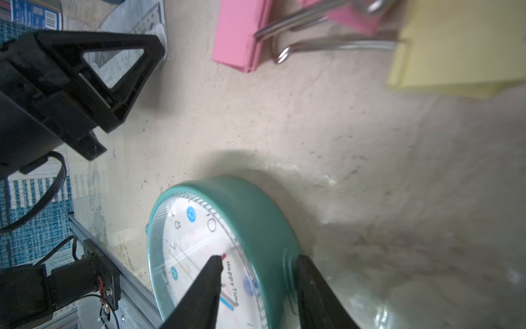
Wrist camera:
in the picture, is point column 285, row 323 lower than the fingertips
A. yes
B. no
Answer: A
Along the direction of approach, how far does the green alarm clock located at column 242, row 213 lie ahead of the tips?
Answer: 15 mm
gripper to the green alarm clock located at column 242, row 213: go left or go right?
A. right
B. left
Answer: B
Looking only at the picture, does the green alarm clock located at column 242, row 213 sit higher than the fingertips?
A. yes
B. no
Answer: A
